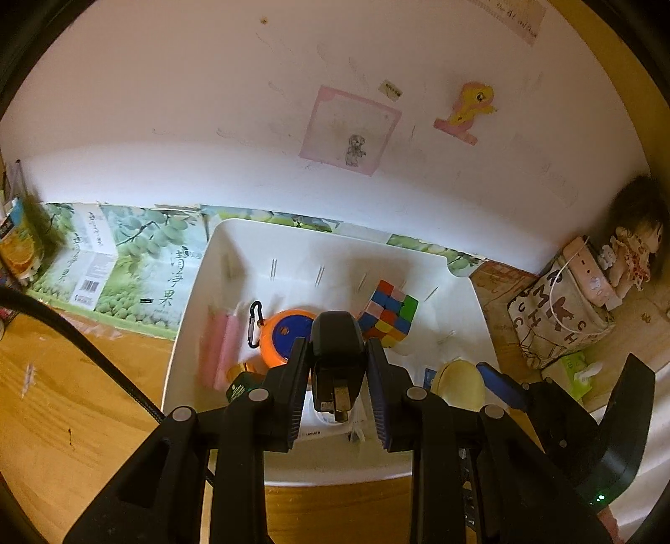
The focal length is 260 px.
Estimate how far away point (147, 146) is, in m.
0.174
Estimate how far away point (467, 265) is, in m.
0.333
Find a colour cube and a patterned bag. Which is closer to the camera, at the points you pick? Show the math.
Colour cube: at (387, 316), depth ≈ 27.2 cm
Patterned bag: at (545, 339), depth ≈ 32.5 cm
Compare the depths: 27.2 < 32.5
Answer: colour cube
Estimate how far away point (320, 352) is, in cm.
10.8
